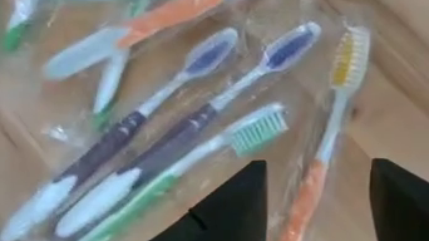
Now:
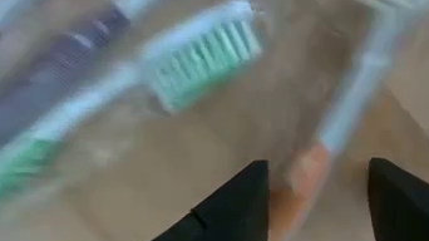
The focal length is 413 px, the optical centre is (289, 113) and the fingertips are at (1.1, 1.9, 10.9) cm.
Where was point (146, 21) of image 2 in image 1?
[227, 113]
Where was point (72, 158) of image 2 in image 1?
[185, 186]
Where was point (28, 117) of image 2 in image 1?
[164, 163]
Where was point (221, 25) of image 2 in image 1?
[267, 115]
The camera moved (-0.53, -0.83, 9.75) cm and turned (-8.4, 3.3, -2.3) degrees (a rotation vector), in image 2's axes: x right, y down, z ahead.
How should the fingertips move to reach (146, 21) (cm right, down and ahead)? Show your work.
Match in image 1: (227, 113)
Lens distortion: small
Without the rotation = (227, 113) rotated by (8.4, -3.3, 2.3) degrees = (203, 49)
Shift in x = 203 − 146 = 57 px
Pixels from centre = 203 − 289 = -86 px
Depth = (focal length × move right − pixels from centre × move ahead) / shift = (413 × (-0.53) − (-86) × 9.75) / 57 = (-218.89 − (-838.5)) / 57 = 619.61 / 57 = 10.9 cm
Right of the camera = (x − centre x) × depth / focal length = (146 − 289) × 10.9 / 413 = -3.8 cm
Down from the camera = (y − centre y) × depth / focal length = (21 − 113) × 10.9 / 413 = -2.4 cm
Offset = (right, down, depth) − fingertips = (-3.8, -2.4, 10.9) − (1.1, 1.9, 10.9) = (-4.9, -4.3, 0.0) cm
If I closed now, would that point be between the fingertips? no
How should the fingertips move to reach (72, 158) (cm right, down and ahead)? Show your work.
Match in image 1: (185, 186)
Lens distortion: small
Without the rotation = (185, 186) rotated by (8.4, -3.3, 2.3) degrees = (159, 121)
Shift in x = 159 − 72 = 87 px
Pixels from centre = 159 − 289 = -130 px
Depth = (focal length × move right − pixels from centre × move ahead) / shift = (413 × (-0.53) − (-130) × 9.75) / 87 = (-218.89 − (-1267.5)) / 87 = 1048.61 / 87 = 12.1 cm
Right of the camera = (x − centre x) × depth / focal length = (72 − 289) × 12.1 / 413 = -6.4 cm
Down from the camera = (y − centre y) × depth / focal length = (158 − 113) × 12.1 / 413 = 1.3 cm
Offset = (right, down, depth) − fingertips = (-6.4, 1.3, 12.1) − (1.1, 1.9, 10.9) = (-7.5, -0.6, 1.2) cm
If I closed now, would that point be between the fingertips? no
